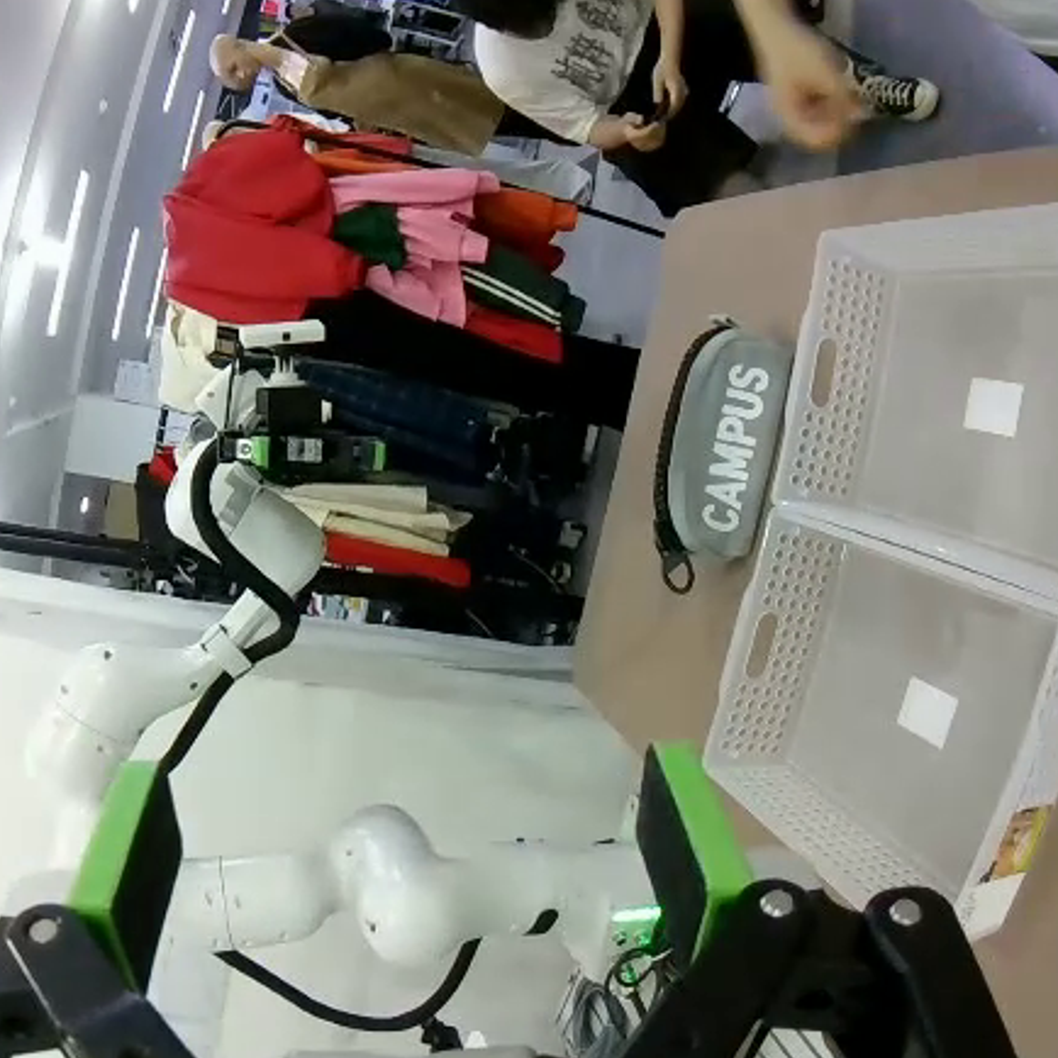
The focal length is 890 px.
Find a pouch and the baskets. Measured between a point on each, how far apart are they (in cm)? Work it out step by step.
Pouch: pixel (732, 442), depth ~ 74.5 cm
Baskets: pixel (759, 678), depth ~ 62.9 cm
Difference across the image ~ 19.1 cm
Depth difference = 74.5 - 62.9 = 11.6 cm
Straight-line distance = sqrt(difference across the image**2 + depth difference**2) = sqrt(19.1**2 + 11.6**2) = 22.3 cm
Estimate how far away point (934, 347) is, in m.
0.550
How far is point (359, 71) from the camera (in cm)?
274.8
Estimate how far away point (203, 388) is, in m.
1.937
